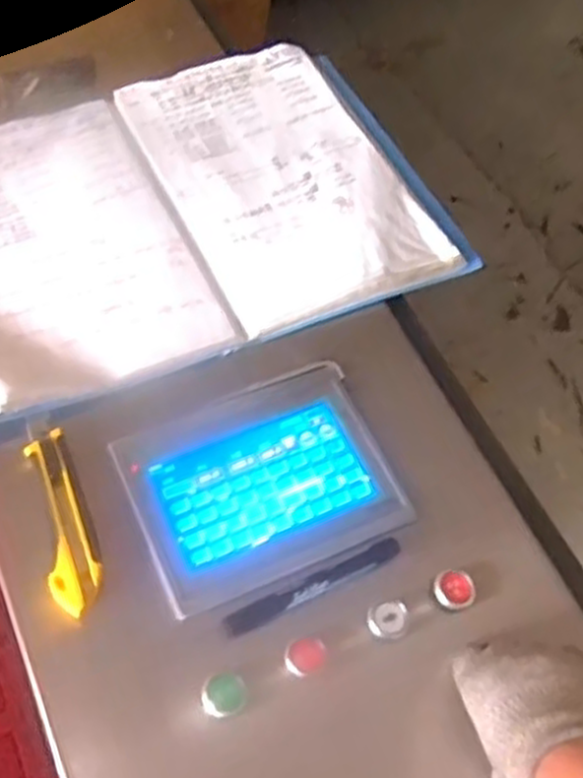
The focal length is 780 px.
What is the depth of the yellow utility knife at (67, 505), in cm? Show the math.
Opposite edges: (44, 416), (80, 617)
Real span across the view ≈ 14.6 cm
Span in the image = √((80 - 44)² + (617 - 416)²) = 204 px
Distance = focal length · real span / span in the image = 780 · 14.6 / 204 = 55.8 cm
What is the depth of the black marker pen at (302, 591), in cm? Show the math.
Opposite edges: (225, 630), (399, 543)
Real span across the view ≈ 13.5 cm
Span in the image = √((399 - 225)² + (630 - 543)²) = 195 px
Distance = focal length · real span / span in the image = 780 · 13.5 / 195 = 54.0 cm
